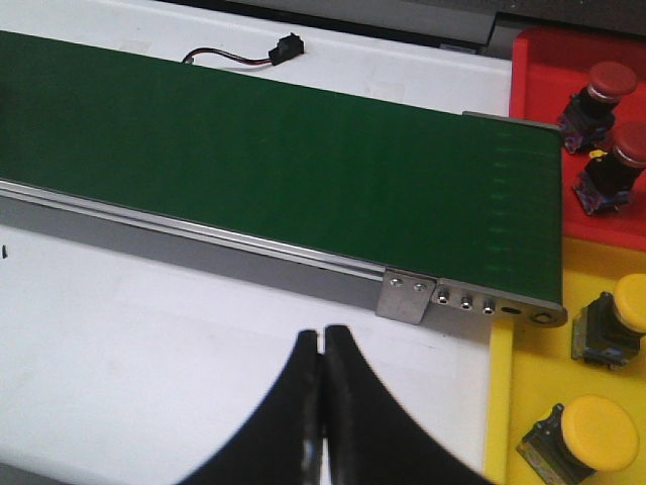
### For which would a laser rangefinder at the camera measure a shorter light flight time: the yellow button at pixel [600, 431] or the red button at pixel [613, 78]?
the yellow button

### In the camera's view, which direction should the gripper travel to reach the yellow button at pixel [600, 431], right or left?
right

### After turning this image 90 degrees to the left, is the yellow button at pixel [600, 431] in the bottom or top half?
top

